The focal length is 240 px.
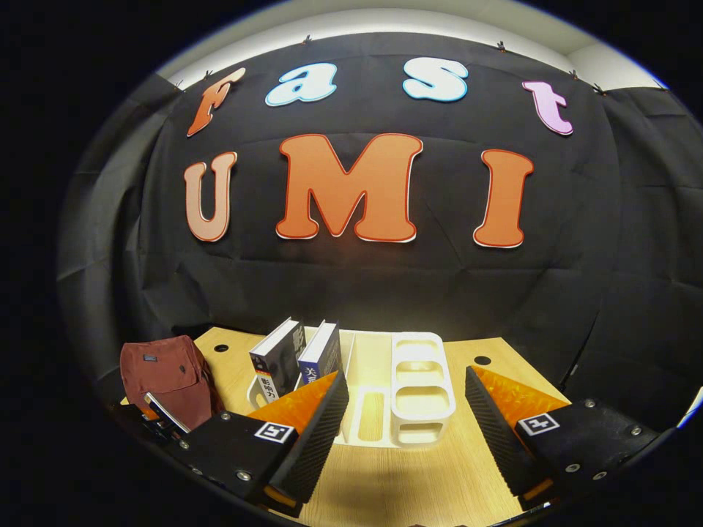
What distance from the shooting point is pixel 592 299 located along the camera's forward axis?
0.491 metres

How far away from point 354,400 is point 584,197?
35.83 inches

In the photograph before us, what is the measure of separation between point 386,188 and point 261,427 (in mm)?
538

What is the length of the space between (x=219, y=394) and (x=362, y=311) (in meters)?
0.492

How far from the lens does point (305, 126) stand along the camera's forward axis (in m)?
0.527

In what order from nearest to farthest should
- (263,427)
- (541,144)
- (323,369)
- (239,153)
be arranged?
1. (263,427)
2. (323,369)
3. (541,144)
4. (239,153)

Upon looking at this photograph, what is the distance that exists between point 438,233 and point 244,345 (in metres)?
0.741

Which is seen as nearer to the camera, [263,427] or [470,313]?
[263,427]

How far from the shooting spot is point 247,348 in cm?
70.6

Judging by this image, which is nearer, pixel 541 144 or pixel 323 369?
pixel 323 369

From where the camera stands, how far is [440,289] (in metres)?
0.592

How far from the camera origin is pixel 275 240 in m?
0.623

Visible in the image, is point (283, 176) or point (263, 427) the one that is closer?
point (263, 427)

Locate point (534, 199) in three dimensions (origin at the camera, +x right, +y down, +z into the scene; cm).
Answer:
(46.9, -20.2, 46.4)

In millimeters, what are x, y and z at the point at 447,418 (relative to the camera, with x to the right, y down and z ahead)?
(122, 249, 244)

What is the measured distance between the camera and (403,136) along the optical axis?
0.482 metres

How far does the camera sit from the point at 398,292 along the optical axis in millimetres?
615

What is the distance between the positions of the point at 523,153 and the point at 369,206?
44.7 centimetres

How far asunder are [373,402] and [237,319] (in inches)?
22.59

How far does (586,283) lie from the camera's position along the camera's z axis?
19.04 inches

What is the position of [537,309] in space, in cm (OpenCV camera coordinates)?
(57.0, 16.3, 55.6)

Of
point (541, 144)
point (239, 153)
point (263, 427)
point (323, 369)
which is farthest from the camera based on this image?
point (239, 153)

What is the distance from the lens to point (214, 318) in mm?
796
